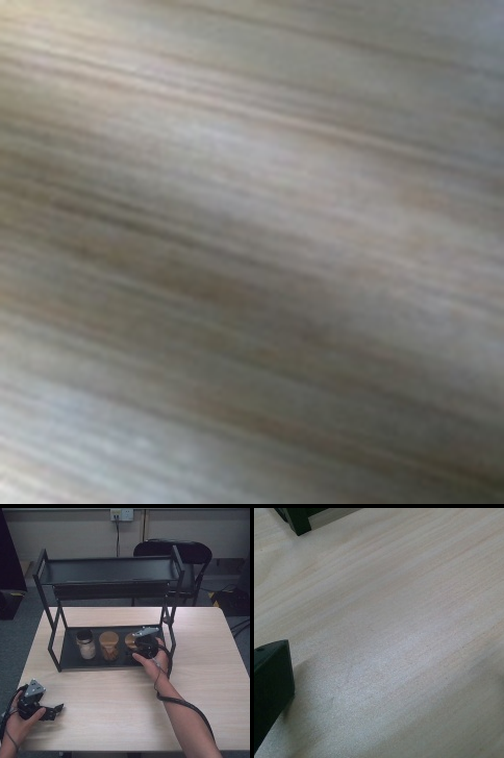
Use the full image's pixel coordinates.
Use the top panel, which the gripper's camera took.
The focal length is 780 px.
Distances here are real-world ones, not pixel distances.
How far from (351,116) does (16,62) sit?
0.022m

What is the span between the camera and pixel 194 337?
4.1cm

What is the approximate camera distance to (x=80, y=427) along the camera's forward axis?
0.039m

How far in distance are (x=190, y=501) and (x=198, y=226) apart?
15mm

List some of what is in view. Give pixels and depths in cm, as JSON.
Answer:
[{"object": "wooden-lidded jar", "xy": [448, 280], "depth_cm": 4.1}]

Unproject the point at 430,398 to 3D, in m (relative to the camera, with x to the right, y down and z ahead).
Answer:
(0.009, 0.007, 0.038)

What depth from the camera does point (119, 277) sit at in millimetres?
43

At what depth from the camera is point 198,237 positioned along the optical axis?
0.143 ft

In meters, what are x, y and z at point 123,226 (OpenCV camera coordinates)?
(-0.007, -0.001, 0.044)

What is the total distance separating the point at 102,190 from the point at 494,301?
0.075 feet

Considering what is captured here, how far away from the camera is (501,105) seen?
0.047m

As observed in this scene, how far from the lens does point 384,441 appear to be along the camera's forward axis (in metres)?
0.037

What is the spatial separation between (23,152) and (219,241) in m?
0.013

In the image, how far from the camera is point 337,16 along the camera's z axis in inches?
2.03

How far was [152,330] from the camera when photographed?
0.134ft
